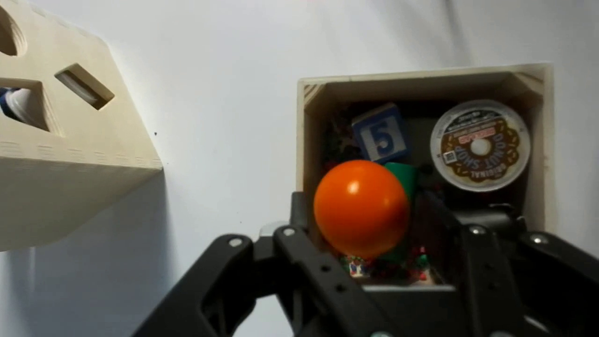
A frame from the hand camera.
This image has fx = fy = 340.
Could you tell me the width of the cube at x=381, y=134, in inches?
1.1
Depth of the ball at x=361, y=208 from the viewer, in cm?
16.2
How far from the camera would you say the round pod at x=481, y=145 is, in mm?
182
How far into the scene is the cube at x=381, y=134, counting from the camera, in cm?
20.7
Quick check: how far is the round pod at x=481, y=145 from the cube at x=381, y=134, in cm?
5.4
